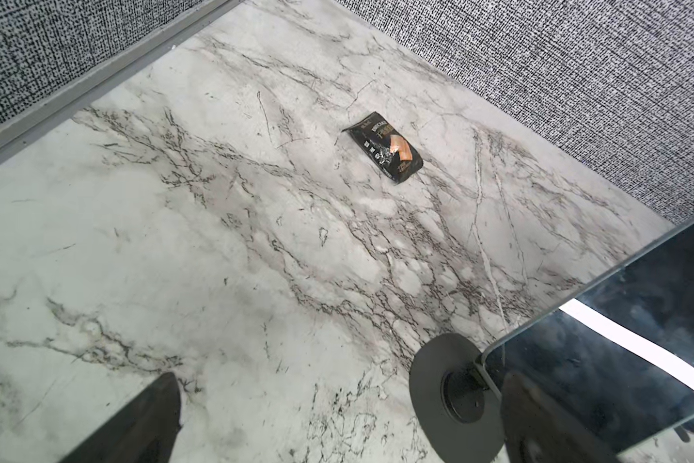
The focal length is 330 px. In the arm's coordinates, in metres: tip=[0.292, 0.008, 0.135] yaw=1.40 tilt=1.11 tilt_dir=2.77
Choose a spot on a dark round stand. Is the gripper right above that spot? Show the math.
Dark round stand: pixel (456, 404)
Where the gripper would land: (257, 414)
Error right in the image ≈ 0.140 m
Error up in the image ≈ 0.007 m
Image right, in the arm's axes = (cos(yaw), sin(yaw)) = (cos(1.40), sin(1.40)) = (0.170, 0.985)
Image up, in the arm's axes = (-sin(yaw), cos(yaw)) = (-0.985, 0.170)
Move = error right * image right + error up * image up = 0.140 * (0.170, 0.985) + 0.007 * (-0.985, 0.170) = (0.017, 0.139) m
New position = tip + move = (0.292, 0.008) + (0.017, 0.139) = (0.309, 0.147) m
Distance to move = sqrt(0.017^2 + 0.139^2) = 0.140 m
Lined up (within 0.02 m)? 0.140 >= 0.02, so no
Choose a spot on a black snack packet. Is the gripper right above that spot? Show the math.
Black snack packet: pixel (391, 151)
Where the gripper would land: (257, 414)
Error right in the image ≈ 0.099 m
Error up in the image ≈ 0.206 m
Image right, in the arm's axes = (cos(yaw), sin(yaw)) = (cos(1.40), sin(1.40)) = (0.170, 0.985)
Image up, in the arm's axes = (-sin(yaw), cos(yaw)) = (-0.985, 0.170)
Move = error right * image right + error up * image up = 0.099 * (0.170, 0.985) + 0.206 * (-0.985, 0.170) = (-0.186, 0.133) m
New position = tip + move = (0.292, 0.008) + (-0.186, 0.133) = (0.106, 0.141) m
Distance to move = sqrt((-0.186)^2 + 0.133^2) = 0.229 m
Lined up (within 0.02 m)? 0.229 >= 0.02, so no
